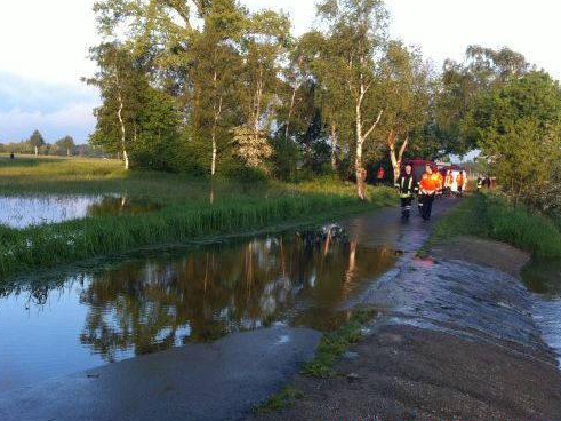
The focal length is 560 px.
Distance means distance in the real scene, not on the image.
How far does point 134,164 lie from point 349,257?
3897 cm

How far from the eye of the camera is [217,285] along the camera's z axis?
11.0 metres

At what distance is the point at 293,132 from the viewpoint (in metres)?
52.3

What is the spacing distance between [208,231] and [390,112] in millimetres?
25213

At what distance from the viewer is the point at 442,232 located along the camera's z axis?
19.7 meters

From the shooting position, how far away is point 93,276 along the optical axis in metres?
11.2

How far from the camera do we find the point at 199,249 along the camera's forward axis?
48.5 ft

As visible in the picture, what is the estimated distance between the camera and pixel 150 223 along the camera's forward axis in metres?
15.2

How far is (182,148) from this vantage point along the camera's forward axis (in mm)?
46558

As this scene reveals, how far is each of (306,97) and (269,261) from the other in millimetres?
39414

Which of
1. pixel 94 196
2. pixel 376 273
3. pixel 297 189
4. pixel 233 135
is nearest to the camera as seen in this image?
pixel 376 273

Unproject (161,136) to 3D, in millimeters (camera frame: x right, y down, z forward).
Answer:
(-10854, -6731, 50776)

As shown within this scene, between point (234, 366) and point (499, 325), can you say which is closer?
point (234, 366)

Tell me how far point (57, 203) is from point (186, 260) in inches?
462

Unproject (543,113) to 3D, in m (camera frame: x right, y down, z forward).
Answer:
(18.20, -6.70, 38.93)

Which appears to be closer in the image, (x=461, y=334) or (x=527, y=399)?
(x=527, y=399)

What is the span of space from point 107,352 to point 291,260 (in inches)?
299

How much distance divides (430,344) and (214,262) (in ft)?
22.4

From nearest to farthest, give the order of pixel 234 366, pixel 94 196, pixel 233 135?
pixel 234 366 < pixel 94 196 < pixel 233 135

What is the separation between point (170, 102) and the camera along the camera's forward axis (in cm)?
5062

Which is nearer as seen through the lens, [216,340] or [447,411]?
[447,411]

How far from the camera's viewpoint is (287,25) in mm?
45655

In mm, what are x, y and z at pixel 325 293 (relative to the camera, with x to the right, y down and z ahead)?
(843, 1567, 10693)
